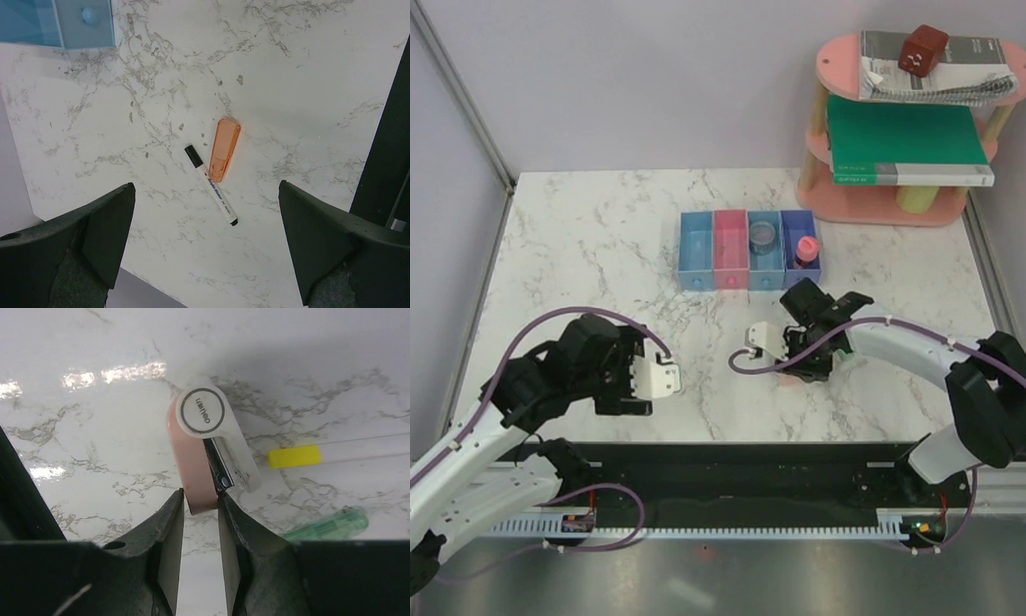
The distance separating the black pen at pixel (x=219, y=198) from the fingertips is 7.5 inches.
